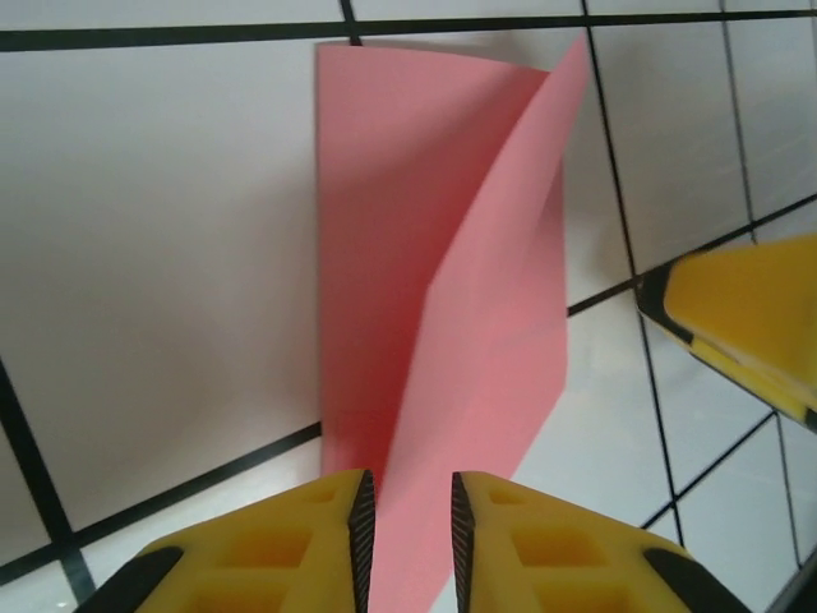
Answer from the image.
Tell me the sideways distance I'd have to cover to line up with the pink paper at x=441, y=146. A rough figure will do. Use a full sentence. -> To line the gripper up with the pink paper, it needs to move 9 mm to the right.
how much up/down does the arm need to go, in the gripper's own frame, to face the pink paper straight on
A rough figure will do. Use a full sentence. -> In the gripper frame, the vertical correction needed to align with the pink paper is 49 mm up.
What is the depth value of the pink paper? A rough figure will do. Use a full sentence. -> From where the picture was taken, the pink paper is about 152 mm away.
